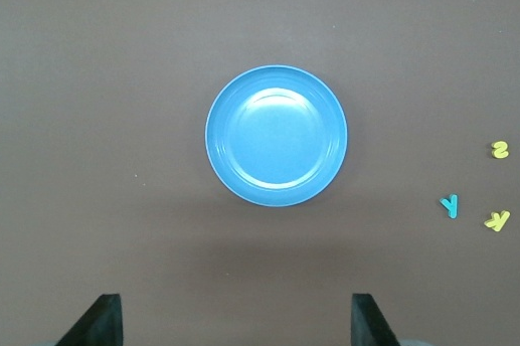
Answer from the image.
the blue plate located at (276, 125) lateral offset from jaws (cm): right: 3
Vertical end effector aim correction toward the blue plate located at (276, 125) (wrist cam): up
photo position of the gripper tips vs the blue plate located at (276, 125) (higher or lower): lower
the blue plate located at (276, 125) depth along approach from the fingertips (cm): 40
